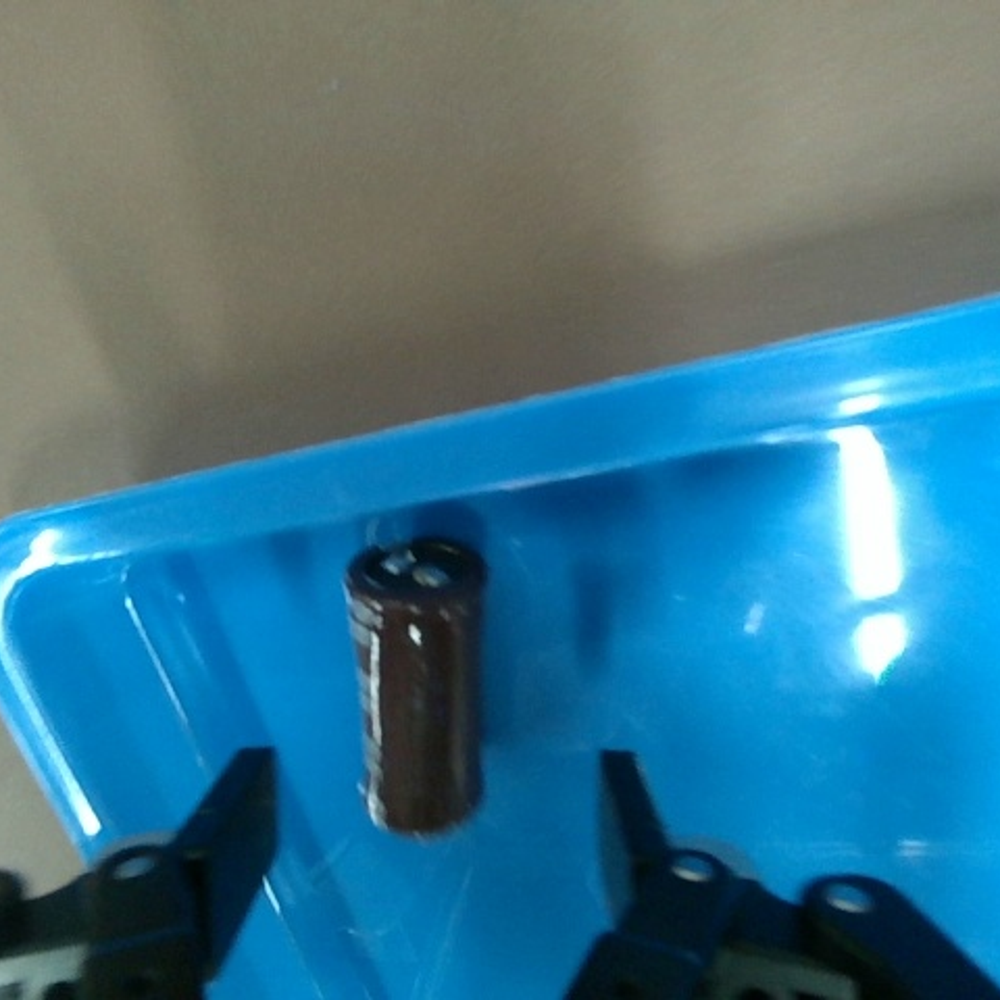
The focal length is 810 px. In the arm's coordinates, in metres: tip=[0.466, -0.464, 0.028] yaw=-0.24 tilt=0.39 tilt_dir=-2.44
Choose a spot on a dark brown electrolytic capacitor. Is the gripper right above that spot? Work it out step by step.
Dark brown electrolytic capacitor: at (417, 592)
Spot straight below the gripper: (450, 776)
Gap right in the picture ≈ -0.005 m
Gap up in the picture ≈ 0.044 m
Picture right, in the arm's axes = (cos(yaw), sin(yaw)) = (cos(-0.24), sin(-0.24)) = (0.971, -0.238)
Picture up, in the arm's axes = (-sin(yaw), cos(yaw)) = (0.238, 0.971)
Move = gap right * picture right + gap up * picture up = -0.005 * (0.971, -0.238) + 0.044 * (0.238, 0.971) = (0.006, 0.044) m
Target = tip + move = (0.466, -0.464) + (0.006, 0.044) = (0.472, -0.420) m
Distance to move = sqrt(0.006^2 + 0.044^2) = 0.044 m
Lined up (within 0.02 m)? 0.044 >= 0.02, so no
